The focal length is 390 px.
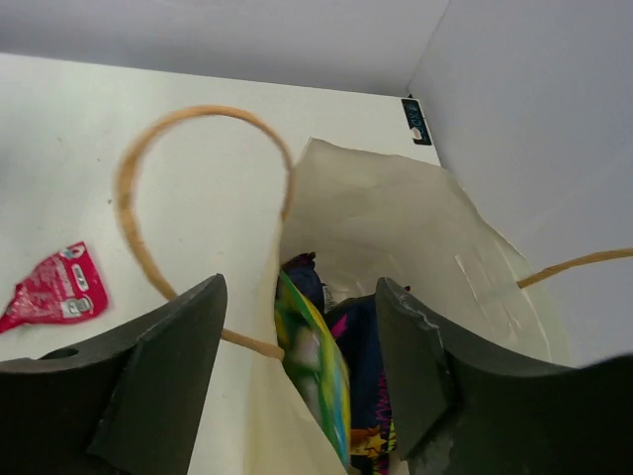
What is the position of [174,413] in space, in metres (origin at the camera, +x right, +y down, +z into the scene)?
(-0.036, 0.043, 0.097)

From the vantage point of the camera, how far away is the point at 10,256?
42.3 cm

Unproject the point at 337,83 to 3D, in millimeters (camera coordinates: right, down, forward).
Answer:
(39, -299, 722)

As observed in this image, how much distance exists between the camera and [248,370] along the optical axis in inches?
16.60

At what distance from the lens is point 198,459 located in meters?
0.370

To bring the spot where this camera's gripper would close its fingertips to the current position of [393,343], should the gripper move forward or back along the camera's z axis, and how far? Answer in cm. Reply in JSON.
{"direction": "back", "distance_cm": 2.5}

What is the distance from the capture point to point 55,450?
5.7cm

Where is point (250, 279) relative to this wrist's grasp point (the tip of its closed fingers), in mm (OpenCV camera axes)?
(-74, 27, 324)

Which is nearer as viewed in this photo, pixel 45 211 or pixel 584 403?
pixel 584 403

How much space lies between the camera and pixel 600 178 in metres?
0.386

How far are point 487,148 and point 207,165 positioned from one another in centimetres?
39.8

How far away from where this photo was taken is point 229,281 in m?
0.466

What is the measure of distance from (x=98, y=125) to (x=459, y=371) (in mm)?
600

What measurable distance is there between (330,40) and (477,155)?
0.310 meters

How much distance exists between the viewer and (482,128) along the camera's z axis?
0.558 metres

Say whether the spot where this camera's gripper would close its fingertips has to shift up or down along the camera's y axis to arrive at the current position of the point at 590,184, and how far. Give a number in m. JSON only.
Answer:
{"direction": "up", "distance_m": 0.078}

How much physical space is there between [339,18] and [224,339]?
52.0 cm

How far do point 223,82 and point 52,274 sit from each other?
1.280 feet

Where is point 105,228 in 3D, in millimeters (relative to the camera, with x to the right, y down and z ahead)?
(-255, -19, 464)

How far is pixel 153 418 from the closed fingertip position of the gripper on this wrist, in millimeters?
75

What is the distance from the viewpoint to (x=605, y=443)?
0.041 metres

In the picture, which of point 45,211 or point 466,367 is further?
point 45,211

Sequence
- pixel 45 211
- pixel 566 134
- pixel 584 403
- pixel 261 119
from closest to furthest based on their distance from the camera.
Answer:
pixel 584 403, pixel 566 134, pixel 45 211, pixel 261 119

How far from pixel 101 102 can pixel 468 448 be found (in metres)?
0.639

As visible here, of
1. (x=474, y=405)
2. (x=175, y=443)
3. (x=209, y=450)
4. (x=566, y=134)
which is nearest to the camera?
(x=474, y=405)

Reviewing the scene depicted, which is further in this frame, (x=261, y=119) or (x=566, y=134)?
(x=261, y=119)

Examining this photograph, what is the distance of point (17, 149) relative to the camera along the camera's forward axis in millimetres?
488
